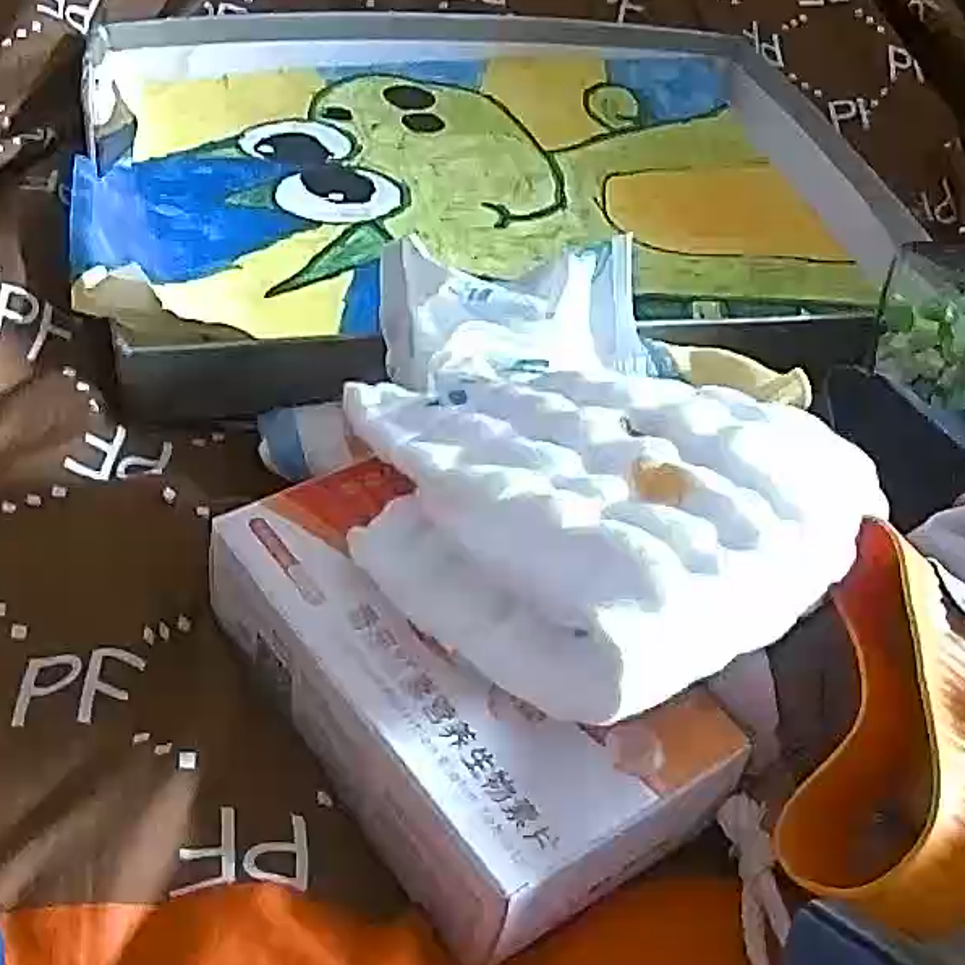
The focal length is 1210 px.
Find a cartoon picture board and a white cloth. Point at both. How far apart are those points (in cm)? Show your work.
Cartoon picture board: pixel (250, 178), depth ≈ 51.4 cm
White cloth: pixel (591, 536), depth ≈ 26.5 cm
Difference across the image ≈ 21.0 cm
Depth difference = 51.4 − 26.5 = 24.9 cm
Total distance = √(difference across the image² + depth difference²) = √(21.0² + 24.9²) = 32.6 cm
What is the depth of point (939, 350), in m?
0.42
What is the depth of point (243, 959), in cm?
25.5
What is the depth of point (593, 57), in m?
0.61
